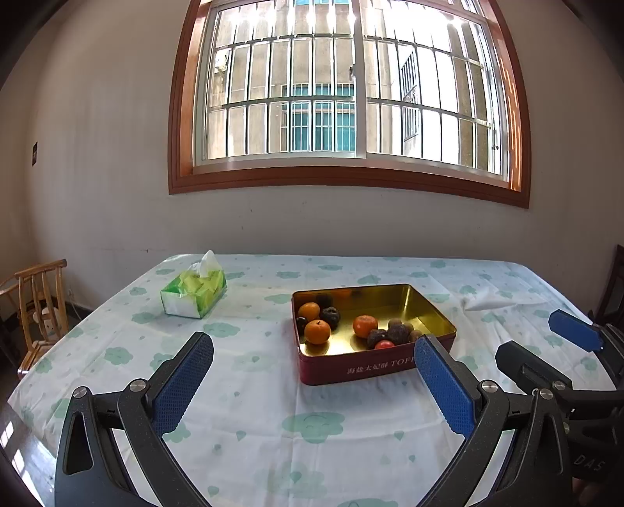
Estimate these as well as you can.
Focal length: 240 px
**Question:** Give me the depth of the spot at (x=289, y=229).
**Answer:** 85.8 cm

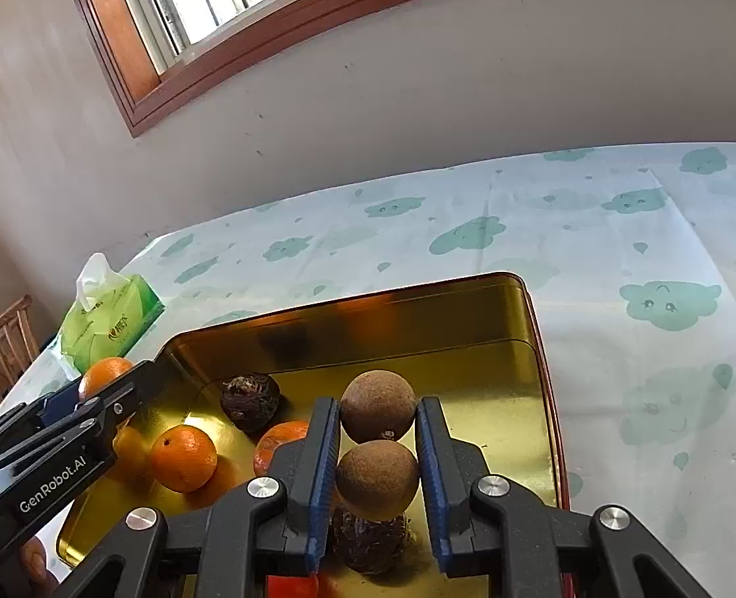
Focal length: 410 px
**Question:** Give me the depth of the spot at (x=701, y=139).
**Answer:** 38.5 cm

